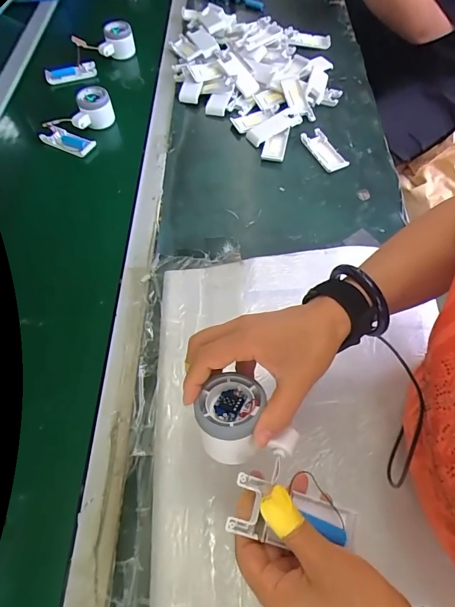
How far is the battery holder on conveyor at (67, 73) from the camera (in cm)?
79.1
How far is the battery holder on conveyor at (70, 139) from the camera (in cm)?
68.3
